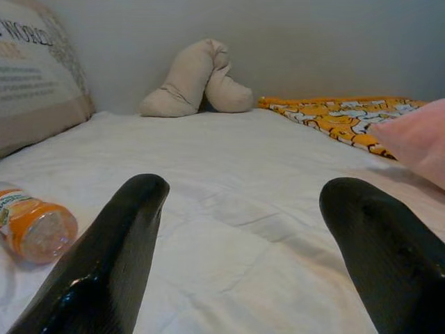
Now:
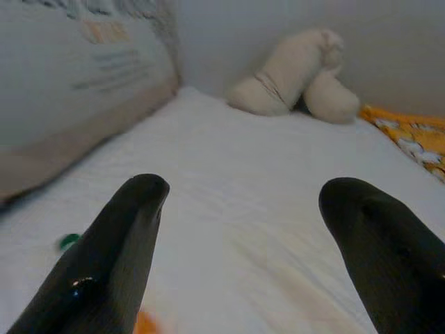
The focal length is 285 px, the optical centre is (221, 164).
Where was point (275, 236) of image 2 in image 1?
[178, 171]
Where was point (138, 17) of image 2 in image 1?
[33, 42]
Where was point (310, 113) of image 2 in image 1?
[214, 108]
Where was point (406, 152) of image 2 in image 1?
[292, 118]
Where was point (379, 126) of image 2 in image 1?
[273, 108]
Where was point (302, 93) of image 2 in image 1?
[204, 93]
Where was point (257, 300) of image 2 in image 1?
hidden
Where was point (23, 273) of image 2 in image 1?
out of view
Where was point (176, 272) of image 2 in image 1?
[89, 200]
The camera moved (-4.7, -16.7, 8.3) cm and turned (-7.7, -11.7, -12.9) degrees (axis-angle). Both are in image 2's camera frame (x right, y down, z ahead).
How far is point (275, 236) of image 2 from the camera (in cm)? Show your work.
Match in image 1: (178, 171)
Lens distortion: small
Corrected for the turn = (178, 171) rotated by (7.7, 11.7, 12.9) degrees = (240, 130)
Parallax in y = 130 − 236 = -106 px
Pixels from centre = 130 − 164 = -34 px
Depth = (focal length × move down − pixels from centre × move ahead) / parallax = (285 × (-16.7) − (-34) × 8.3) / (-106) = (-4759.5 − (-282.2)) / (-106) = -4477.3 / (-106) = 42.2 cm
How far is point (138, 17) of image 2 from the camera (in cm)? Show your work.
Match in image 1: (33, 42)
Lens distortion: small
Corrected for the turn = (33, 42) rotated by (7.7, 11.7, 12.9) degrees = (131, -24)
Parallax in y = -24 − 17 = -41 px
Pixels from centre = -24 − 164 = -188 px
Depth = (focal length × move down − pixels from centre × move ahead) / parallax = (285 × (-16.7) − (-188) × 8.3) / (-41) = (-4759.5 − (-1560.4)) / (-41) = -3199.1 / (-41) = 78.0 cm
